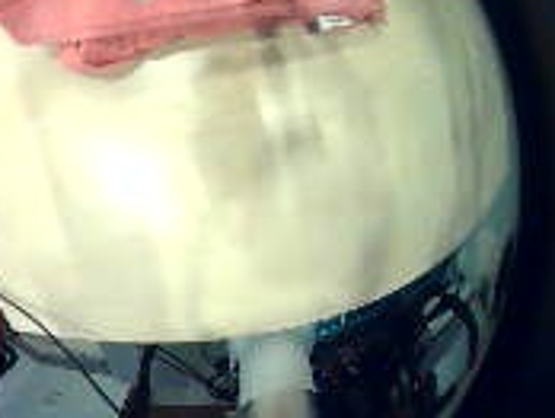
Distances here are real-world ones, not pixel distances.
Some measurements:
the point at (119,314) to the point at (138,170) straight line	0.199 m
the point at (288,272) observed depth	0.283 m
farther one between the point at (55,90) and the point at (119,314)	the point at (119,314)
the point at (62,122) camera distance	0.150 m
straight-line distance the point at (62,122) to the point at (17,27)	0.103 m
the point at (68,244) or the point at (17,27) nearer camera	the point at (17,27)
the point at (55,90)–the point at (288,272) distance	0.305 m
